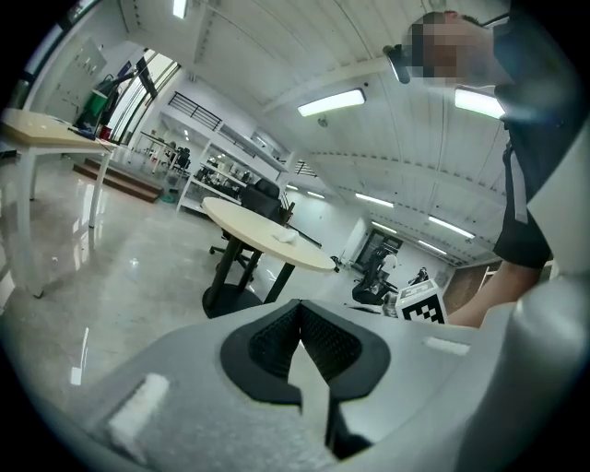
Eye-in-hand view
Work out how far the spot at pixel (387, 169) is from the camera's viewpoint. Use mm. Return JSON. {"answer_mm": 2416}
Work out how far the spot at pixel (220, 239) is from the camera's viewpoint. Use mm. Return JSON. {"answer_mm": 2166}
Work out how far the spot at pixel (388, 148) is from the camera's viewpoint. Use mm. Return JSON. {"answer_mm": 2119}
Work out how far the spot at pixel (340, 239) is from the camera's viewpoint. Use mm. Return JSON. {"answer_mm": 5346}
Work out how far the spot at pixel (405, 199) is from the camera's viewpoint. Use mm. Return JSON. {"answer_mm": 3348}
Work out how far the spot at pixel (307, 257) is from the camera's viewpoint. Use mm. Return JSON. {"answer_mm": 690}
